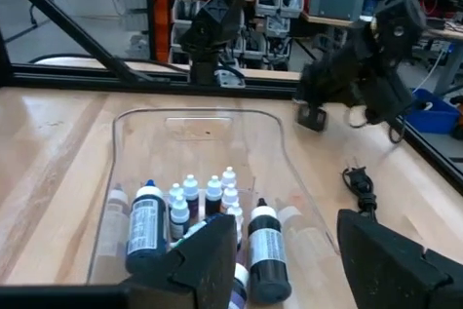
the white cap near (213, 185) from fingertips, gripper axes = left by 5.6 centimeters; down by 7.5 centimeters; forward by 20.3 centimeters
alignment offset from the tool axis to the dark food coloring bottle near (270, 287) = left by 0.1 centimeters; down by 11.8 centimeters
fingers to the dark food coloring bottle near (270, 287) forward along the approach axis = 10.3 centimeters
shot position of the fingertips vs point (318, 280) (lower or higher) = higher
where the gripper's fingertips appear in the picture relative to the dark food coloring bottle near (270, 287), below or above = above
